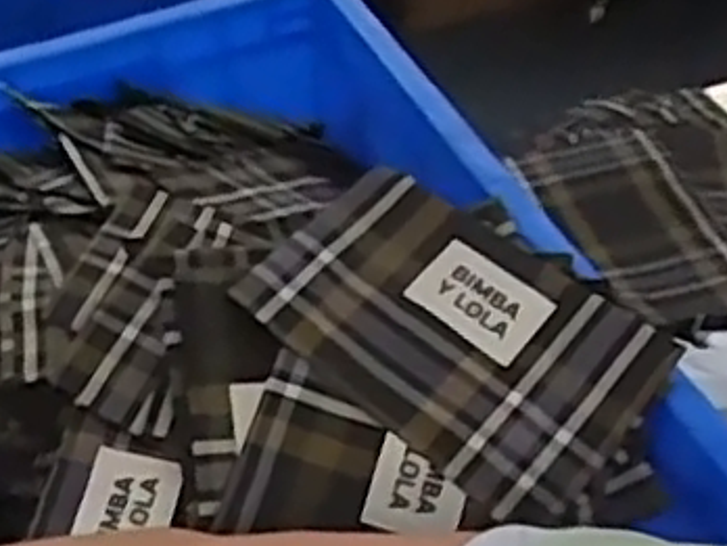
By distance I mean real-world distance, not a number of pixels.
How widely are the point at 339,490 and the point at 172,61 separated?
1.232ft

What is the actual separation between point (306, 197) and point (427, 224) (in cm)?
13.1

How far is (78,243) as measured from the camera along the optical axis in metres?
0.63

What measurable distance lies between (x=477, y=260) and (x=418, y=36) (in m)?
1.60

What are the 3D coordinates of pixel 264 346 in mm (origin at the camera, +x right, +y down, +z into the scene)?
(-45, 33, 551)

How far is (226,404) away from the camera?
1.765ft

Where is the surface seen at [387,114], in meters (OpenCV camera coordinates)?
(0.014, -0.096, 0.747)

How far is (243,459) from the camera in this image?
53.1cm

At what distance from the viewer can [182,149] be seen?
28.61 inches

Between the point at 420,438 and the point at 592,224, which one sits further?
the point at 592,224

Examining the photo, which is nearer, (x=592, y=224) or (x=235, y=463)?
(x=235, y=463)

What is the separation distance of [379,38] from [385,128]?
55 millimetres

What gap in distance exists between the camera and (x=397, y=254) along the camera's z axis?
1.927 feet

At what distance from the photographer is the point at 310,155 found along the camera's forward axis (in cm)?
77.9

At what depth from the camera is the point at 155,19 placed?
2.578 feet

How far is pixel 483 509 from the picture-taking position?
1.722 ft

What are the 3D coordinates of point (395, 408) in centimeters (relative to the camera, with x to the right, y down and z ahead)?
(1.4, 6.1, 54.6)

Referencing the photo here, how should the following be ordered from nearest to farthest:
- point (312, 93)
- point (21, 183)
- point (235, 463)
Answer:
point (235, 463), point (21, 183), point (312, 93)

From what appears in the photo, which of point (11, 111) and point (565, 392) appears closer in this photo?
point (565, 392)

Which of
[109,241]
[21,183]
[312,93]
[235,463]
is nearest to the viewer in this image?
[235,463]

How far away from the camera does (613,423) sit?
0.54 metres

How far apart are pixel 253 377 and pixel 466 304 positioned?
0.346ft

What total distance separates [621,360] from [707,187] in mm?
415
